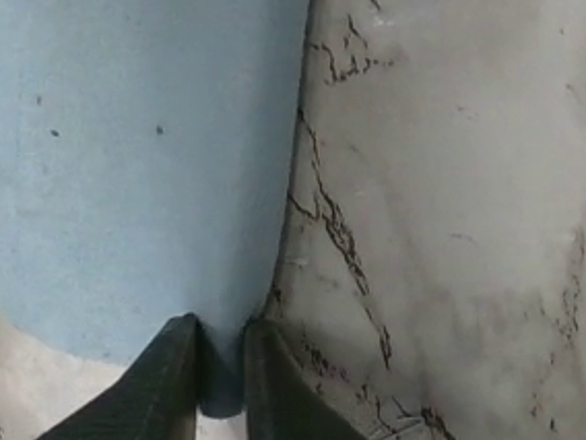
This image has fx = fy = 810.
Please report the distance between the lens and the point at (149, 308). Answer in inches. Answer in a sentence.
The range from the camera to the point at (149, 308) is 6.1 inches.
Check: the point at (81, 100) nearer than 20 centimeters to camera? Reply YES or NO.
YES
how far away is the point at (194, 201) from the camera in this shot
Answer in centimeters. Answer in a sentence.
The point at (194, 201) lies at roughly 14.5 centimeters from the camera.
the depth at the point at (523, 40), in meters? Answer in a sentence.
The point at (523, 40) lies at roughly 0.127 meters from the camera.
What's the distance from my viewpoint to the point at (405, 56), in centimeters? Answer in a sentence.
The distance between the lens and the point at (405, 56) is 13.3 centimeters.
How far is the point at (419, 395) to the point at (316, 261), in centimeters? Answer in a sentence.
From the point at (419, 395) to the point at (316, 261) it is 3.0 centimeters.
